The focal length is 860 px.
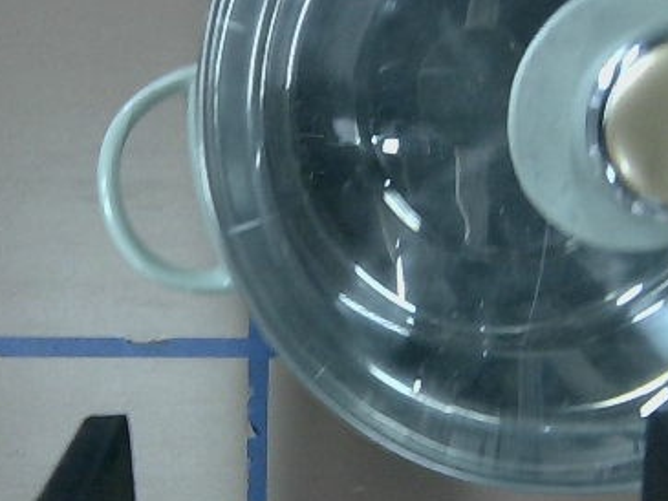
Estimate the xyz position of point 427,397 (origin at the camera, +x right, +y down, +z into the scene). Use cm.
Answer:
(3.1, 5.0, 29.0)

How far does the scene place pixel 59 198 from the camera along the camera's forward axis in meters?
0.40

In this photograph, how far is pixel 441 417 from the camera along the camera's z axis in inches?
11.41

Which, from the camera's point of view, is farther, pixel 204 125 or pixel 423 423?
pixel 423 423

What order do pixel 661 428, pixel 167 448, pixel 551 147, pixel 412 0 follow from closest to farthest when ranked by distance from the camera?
pixel 661 428
pixel 551 147
pixel 412 0
pixel 167 448

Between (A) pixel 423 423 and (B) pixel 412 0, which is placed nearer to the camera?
(A) pixel 423 423

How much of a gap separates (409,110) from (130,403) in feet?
0.66

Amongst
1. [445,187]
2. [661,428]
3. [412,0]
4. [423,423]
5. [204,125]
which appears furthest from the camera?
[445,187]

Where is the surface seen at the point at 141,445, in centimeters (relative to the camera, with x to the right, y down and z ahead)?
(-9.5, 9.7, 42.6)

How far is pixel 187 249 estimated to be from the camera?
1.326 ft

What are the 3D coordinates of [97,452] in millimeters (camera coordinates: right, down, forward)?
(-35, 30, 128)

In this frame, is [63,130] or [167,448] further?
[167,448]

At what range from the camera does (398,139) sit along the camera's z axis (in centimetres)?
34.3

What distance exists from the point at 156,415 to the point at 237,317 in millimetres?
65

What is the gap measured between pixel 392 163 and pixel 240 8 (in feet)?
0.37

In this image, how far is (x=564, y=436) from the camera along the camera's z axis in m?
0.29

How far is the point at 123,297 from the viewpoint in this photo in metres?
0.41

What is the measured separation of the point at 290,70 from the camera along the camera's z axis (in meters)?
0.29

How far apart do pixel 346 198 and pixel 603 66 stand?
150 millimetres

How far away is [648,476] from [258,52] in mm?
169

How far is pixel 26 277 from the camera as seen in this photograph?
40.4 cm

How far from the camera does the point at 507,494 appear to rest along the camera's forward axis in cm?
43.8

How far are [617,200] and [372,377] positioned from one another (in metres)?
0.11
